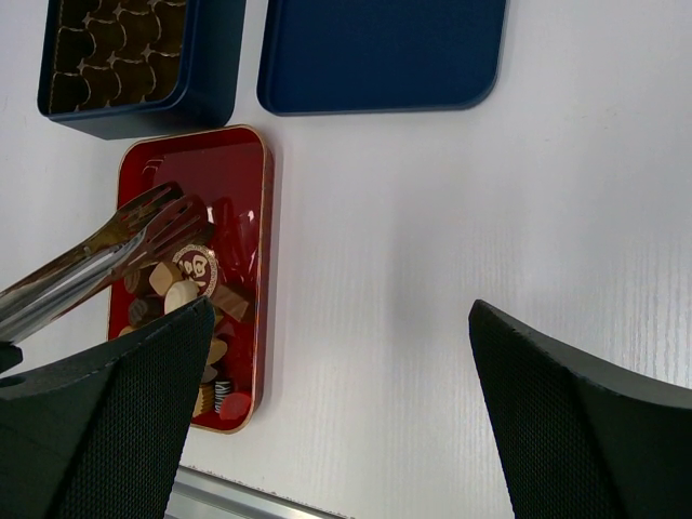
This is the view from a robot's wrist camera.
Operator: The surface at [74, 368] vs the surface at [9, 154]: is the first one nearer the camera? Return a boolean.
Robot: True
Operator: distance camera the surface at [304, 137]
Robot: 327mm
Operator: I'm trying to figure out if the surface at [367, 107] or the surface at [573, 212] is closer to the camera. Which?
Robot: The surface at [573, 212]
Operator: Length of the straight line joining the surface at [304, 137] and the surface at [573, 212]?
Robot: 196mm
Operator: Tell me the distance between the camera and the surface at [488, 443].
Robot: 254mm
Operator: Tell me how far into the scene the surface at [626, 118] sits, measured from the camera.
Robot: 236mm
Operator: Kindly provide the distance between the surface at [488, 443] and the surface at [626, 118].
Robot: 205mm
